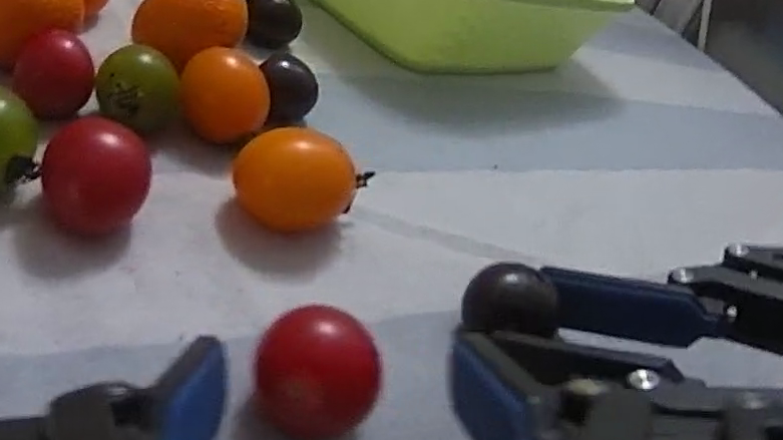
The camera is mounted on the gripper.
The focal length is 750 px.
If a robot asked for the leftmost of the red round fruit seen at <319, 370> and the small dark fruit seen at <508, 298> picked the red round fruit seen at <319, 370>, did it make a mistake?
no
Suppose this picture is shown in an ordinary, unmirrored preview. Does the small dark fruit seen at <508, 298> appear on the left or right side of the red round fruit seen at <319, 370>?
right
